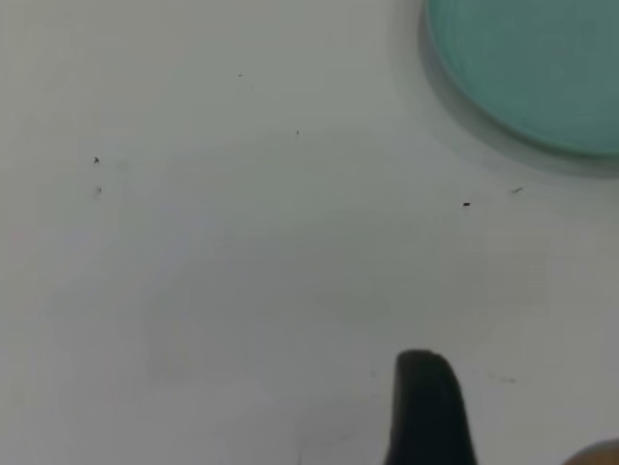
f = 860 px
<question>how far the green plate near (x=588, y=16) from the point at (x=410, y=64)
Use mm. Roughly is fine.</question>
<answer>I get 110 mm.</answer>
<question>Report the depth value at the green plate near (x=588, y=16). Use mm. Roughly is fine.</question>
<answer>Estimated at 519 mm.</answer>
<question>How far is it from the point at (x=100, y=150) over to the point at (x=318, y=385) (mm)? Roughly is fine.</question>
<answer>Around 190 mm, point to point.</answer>
<question>How far is the point at (x=550, y=76) away from the point at (x=235, y=238) (mm)? Roughly is fine.</question>
<answer>About 205 mm.</answer>
<question>The point at (x=450, y=107) is how far from the camera (mm)? Roughly is fine.</question>
<answer>It's 500 mm away.</answer>
<question>Depth comparison between the point at (x=318, y=385) and the point at (x=410, y=64): which is farther?</question>
<answer>That's the point at (x=410, y=64).</answer>
<question>What's the depth of the point at (x=557, y=323) in this frame (mm)? Roughly is fine.</question>
<answer>I'd estimate 443 mm.</answer>
<question>In this picture, how far from the camera is the point at (x=550, y=76) (mm)? Roughly is fine.</question>
<answer>Roughly 503 mm.</answer>
